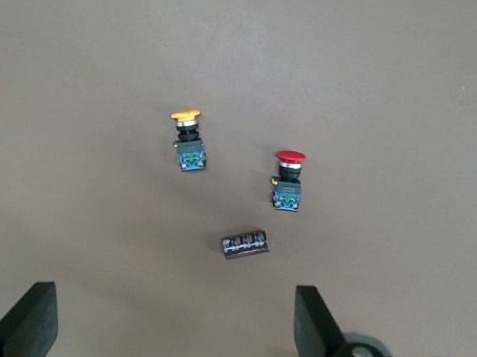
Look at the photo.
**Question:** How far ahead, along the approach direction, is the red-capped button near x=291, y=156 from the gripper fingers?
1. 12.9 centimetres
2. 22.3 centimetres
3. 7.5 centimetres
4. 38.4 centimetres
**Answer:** 4. 38.4 centimetres

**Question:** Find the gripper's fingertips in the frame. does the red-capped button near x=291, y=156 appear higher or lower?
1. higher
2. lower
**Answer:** 1. higher

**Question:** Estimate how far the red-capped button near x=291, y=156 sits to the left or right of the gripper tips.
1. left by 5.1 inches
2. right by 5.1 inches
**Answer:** 2. right by 5.1 inches

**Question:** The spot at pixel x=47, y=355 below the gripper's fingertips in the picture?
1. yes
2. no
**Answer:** 1. yes

